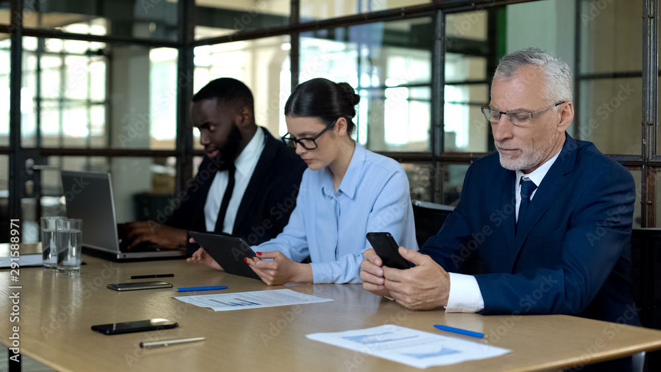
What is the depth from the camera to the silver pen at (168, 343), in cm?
126.0
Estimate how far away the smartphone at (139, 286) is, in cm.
193.5
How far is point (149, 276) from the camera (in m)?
2.14
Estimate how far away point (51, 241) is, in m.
2.29
